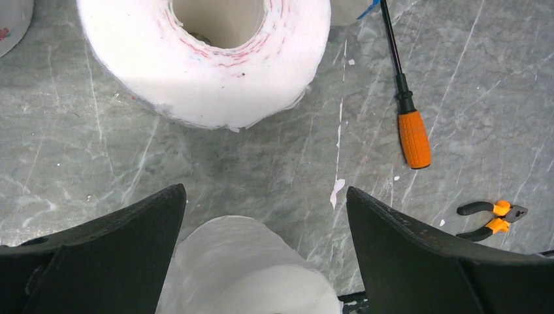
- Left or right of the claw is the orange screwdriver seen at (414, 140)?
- Right.
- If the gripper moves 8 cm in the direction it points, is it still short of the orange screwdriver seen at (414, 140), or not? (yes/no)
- Yes.
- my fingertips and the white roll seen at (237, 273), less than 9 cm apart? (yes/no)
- Yes.
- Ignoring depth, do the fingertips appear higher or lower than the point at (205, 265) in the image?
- Higher.
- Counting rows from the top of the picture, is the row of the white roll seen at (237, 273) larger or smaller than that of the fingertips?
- Larger.
